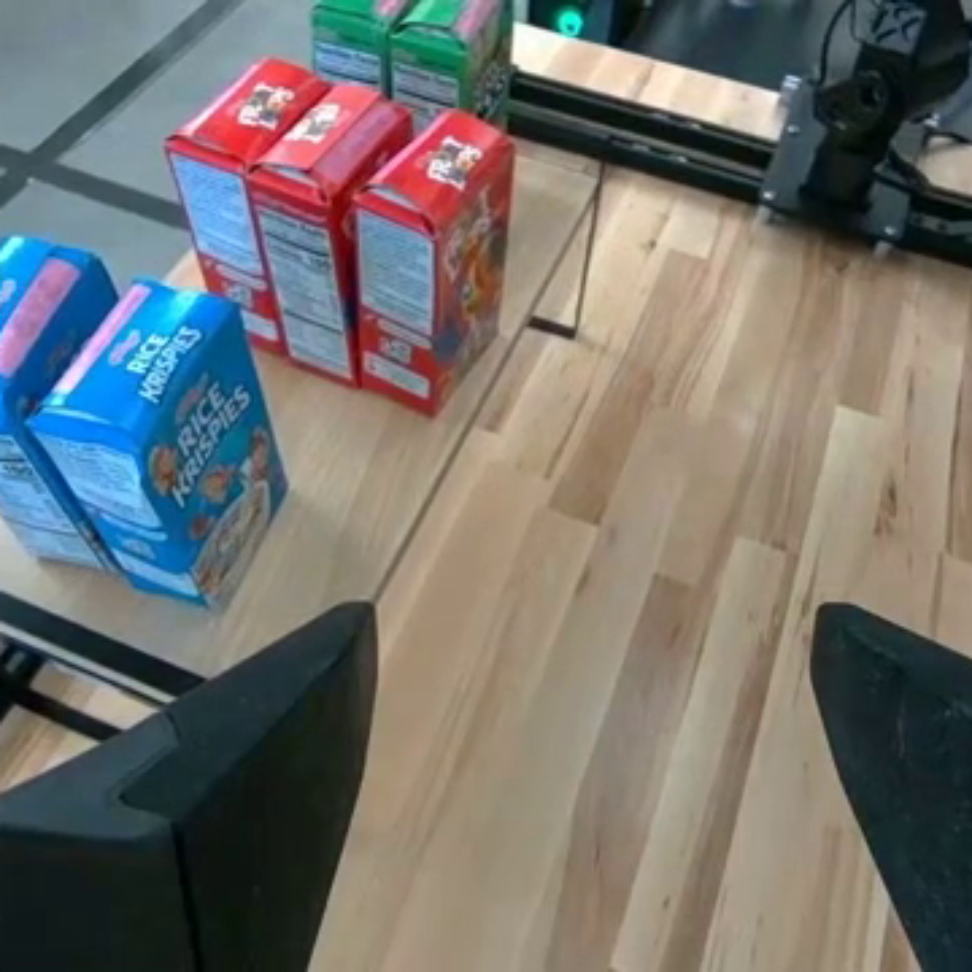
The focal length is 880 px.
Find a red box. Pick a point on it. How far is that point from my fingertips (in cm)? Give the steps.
Where the fingertips would meet: at (607, 646), depth ≈ 11.0 cm
Red box: at (349, 133), depth ≈ 37.2 cm
Ahead = object depth - fingertip depth = 37.2 - 11.0 = 26.2 cm
Right of the fingertips ≈ -8.6 cm
Down from the fingertips ≈ -17.3 cm
Straight-line distance = sqrt(ahead^2 + right^2 + down^2) = sqrt(26.2^2 + (-8.6)^2 + (-17.3)^2) = 32.6 cm
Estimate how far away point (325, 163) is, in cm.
36.0
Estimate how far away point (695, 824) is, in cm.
48.8
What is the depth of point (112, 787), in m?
0.061
